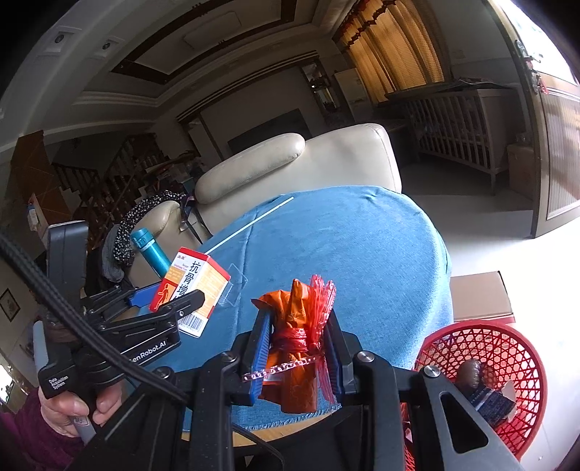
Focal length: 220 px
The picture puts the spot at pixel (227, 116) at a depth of 399.5 cm.
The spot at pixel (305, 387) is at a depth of 9.5 cm.
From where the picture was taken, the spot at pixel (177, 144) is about 411.5 cm away.
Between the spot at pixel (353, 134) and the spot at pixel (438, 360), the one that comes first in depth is the spot at pixel (438, 360).
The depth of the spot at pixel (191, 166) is 363.5 cm.
